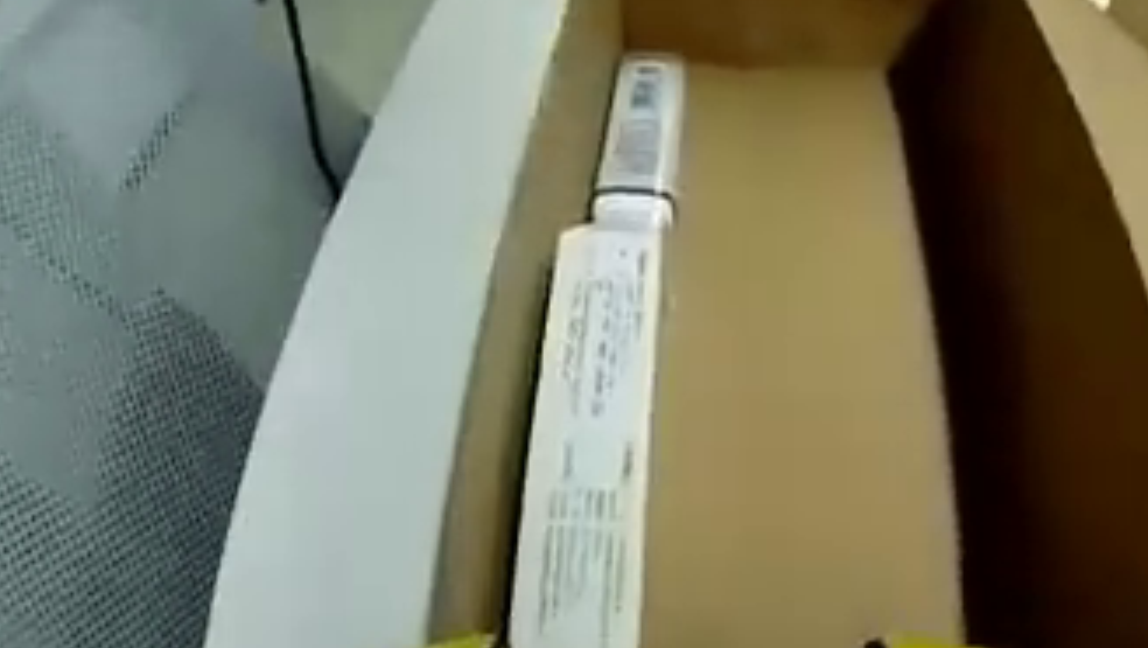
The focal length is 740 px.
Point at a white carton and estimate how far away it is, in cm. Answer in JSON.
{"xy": [579, 572], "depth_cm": 14.8}
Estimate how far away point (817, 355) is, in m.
0.244
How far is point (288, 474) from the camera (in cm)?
22.7
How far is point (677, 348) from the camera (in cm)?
24.6
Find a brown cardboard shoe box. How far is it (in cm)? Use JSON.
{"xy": [1027, 387], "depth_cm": 20.9}
